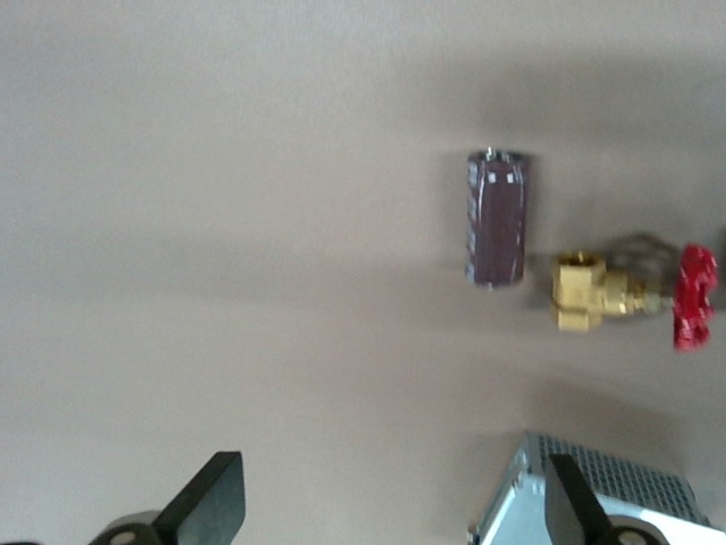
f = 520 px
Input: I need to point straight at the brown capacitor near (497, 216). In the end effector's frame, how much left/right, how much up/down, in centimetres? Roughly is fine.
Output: Right 4 centimetres, up 9 centimetres
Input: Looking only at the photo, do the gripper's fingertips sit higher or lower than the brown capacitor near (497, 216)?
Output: Lower
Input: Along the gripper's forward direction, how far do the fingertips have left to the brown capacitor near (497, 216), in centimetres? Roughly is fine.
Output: 8 centimetres
